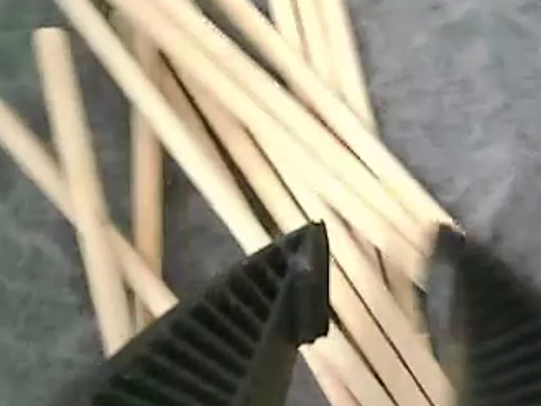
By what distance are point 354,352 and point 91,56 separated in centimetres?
8.9

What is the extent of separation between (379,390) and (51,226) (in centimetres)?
8.1

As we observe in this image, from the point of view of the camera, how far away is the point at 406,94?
0.173m

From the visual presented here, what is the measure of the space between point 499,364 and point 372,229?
0.072m

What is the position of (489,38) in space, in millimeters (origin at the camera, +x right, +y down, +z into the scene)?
(52, -39, 173)

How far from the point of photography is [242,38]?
16.9cm

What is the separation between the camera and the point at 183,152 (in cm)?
16.3

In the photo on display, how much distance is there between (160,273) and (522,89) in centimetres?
9.4

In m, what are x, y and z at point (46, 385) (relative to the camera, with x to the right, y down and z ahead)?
(-0.048, 0.039, 0.175)

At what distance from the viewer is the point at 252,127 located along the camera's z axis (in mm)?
164

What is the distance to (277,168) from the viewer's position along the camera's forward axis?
0.550 ft

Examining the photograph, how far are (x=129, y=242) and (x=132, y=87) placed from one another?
1.38 inches

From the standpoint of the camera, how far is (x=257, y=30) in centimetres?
16.6

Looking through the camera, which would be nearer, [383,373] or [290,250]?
[290,250]

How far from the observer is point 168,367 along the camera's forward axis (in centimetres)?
9.8

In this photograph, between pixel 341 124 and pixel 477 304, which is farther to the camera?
pixel 341 124

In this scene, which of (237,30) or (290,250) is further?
(237,30)

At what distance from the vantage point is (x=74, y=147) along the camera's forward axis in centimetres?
16.4

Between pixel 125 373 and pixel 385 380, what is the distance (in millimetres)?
86

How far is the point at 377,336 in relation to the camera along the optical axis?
0.170m

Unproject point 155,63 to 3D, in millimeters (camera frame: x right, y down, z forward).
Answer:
(-25, -31, 167)
